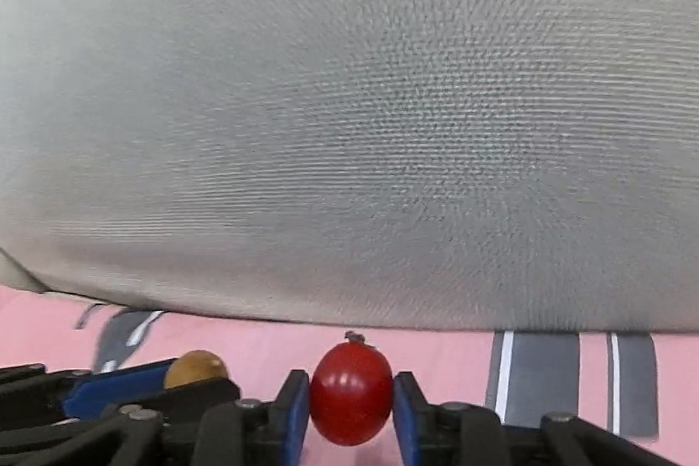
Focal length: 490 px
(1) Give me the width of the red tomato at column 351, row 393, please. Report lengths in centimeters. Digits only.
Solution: 3.0
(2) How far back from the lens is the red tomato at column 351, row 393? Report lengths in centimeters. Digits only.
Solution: 13.6
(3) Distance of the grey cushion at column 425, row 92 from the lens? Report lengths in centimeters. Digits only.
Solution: 16.4
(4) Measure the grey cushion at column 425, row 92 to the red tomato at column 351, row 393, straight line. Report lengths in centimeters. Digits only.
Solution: 10.6
